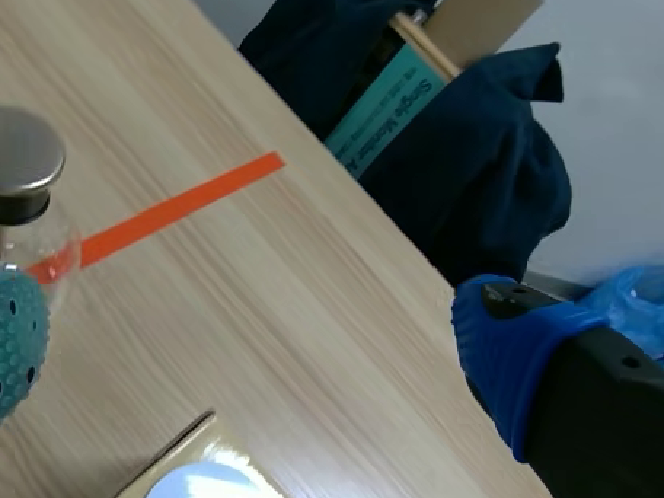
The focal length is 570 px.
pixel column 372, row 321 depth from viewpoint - 523 mm
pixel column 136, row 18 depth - 585 mm
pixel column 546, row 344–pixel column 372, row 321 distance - 432 mm
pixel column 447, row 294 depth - 593 mm
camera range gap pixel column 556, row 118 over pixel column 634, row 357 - 1243 mm
